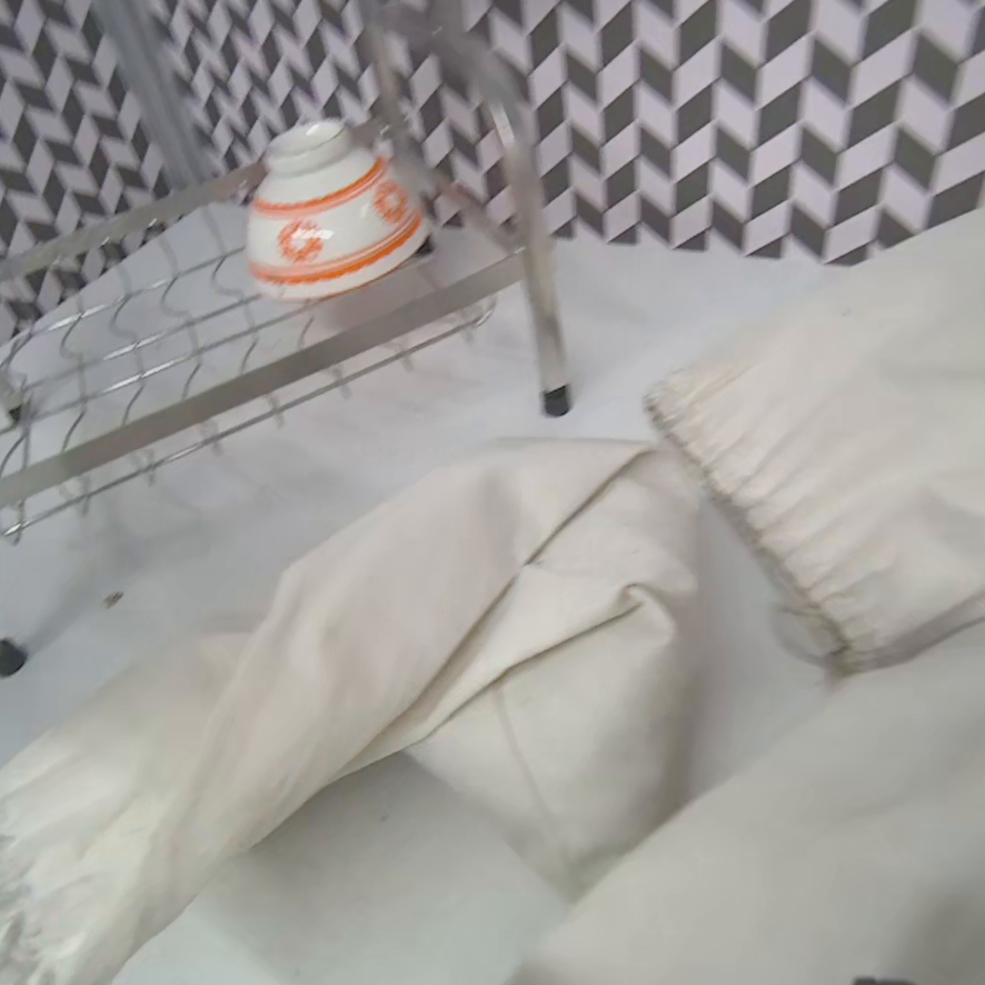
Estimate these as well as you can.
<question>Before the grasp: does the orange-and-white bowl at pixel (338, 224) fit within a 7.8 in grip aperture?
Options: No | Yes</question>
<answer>Yes</answer>
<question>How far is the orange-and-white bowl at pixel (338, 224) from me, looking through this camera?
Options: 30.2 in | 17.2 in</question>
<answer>17.2 in</answer>
